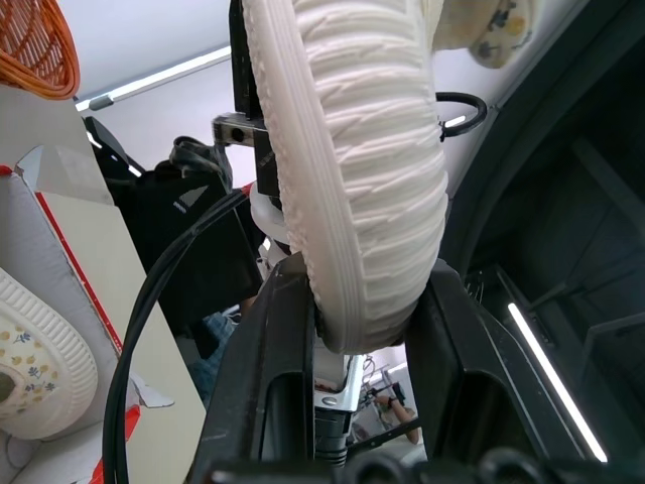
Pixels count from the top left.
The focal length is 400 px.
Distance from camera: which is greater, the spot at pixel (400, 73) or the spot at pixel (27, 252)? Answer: The spot at pixel (27, 252), I'd say.
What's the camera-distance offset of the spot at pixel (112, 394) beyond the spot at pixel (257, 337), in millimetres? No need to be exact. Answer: Around 111 millimeters, I think.
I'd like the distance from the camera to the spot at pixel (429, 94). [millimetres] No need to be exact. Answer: The depth is 69 millimeters.
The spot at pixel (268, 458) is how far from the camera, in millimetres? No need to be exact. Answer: Roughly 62 millimeters.
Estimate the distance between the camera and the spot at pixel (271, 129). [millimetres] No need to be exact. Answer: Somewhere near 66 millimeters.
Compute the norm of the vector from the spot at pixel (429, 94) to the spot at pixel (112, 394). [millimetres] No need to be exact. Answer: Best guess: 181 millimeters.
